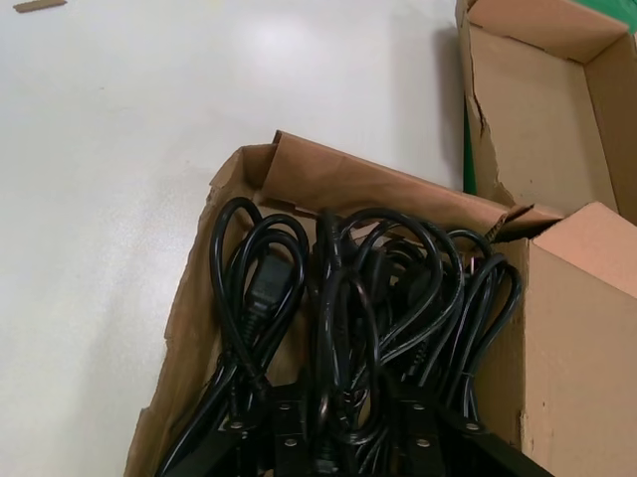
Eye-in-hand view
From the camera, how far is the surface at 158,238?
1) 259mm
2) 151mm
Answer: 1
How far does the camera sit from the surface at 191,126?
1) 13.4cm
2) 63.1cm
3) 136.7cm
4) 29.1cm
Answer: 4
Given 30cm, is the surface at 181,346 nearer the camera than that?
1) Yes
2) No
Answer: 1
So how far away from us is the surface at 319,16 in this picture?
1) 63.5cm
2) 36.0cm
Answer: 2
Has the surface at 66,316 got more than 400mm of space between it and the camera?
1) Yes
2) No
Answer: 2
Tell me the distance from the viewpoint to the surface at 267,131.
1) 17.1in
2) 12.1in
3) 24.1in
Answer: 2
